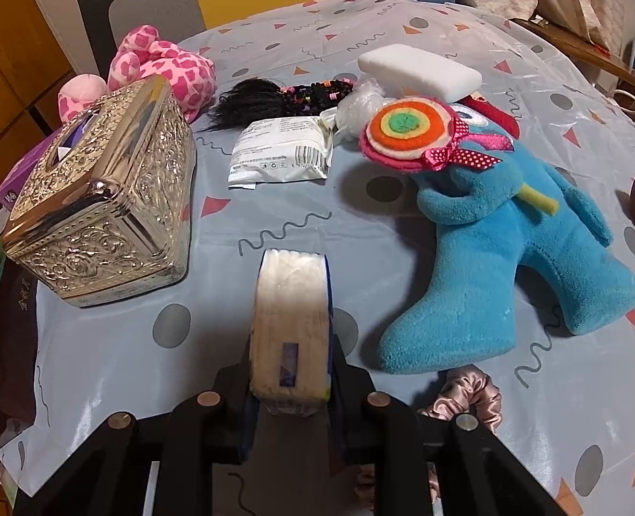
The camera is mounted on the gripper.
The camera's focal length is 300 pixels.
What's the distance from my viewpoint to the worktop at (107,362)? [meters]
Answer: 0.160
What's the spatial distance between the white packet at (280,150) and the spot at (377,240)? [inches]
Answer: 4.0
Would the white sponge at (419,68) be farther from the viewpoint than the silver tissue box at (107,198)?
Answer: yes
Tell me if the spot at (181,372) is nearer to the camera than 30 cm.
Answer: yes
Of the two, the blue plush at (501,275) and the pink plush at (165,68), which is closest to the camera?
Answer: blue plush
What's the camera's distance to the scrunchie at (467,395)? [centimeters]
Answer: 11.3
